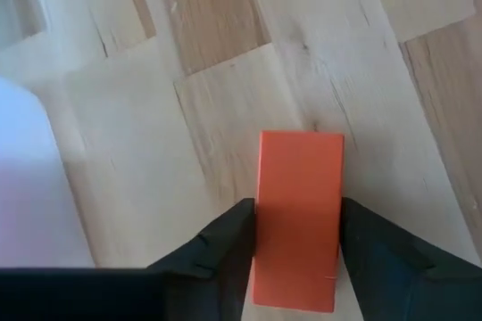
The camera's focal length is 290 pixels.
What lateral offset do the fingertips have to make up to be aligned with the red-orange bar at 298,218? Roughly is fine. 2 millimeters left.
